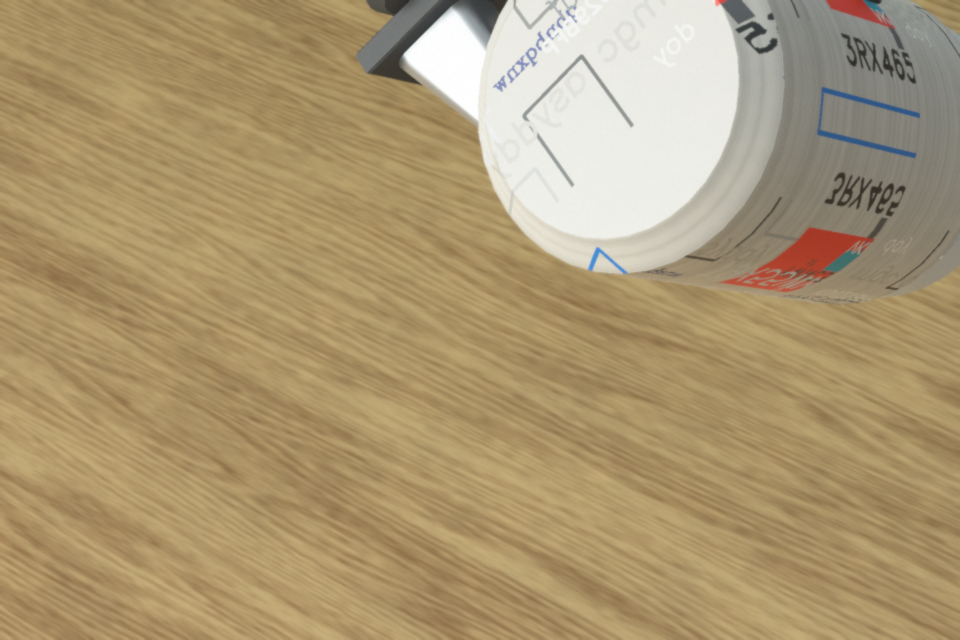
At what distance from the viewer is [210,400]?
1827 mm

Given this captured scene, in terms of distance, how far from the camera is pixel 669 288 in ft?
5.72

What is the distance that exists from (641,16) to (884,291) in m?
0.10

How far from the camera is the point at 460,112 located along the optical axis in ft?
2.06

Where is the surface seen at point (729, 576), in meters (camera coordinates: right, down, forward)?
(0.135, 0.139, 1.611)

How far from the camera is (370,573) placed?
1.70 metres

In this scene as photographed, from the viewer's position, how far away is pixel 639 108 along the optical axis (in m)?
0.54

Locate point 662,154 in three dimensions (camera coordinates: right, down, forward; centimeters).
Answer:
(3.3, -3.0, 54.0)

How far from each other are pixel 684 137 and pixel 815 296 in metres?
0.08

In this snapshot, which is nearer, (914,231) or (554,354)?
(914,231)

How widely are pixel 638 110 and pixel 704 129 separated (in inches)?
0.57

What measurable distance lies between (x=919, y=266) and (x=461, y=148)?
127.4 cm

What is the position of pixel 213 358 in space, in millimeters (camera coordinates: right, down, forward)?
(-166, 24, 1846)

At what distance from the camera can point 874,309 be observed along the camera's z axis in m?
1.68

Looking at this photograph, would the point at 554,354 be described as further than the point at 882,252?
Yes

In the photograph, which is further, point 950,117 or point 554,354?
point 554,354

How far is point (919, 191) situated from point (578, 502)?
1101 millimetres

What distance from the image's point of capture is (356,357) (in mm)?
1803

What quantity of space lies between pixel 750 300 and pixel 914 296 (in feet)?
0.32

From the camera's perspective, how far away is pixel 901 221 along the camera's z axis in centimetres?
58.5

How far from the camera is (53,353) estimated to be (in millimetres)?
1900
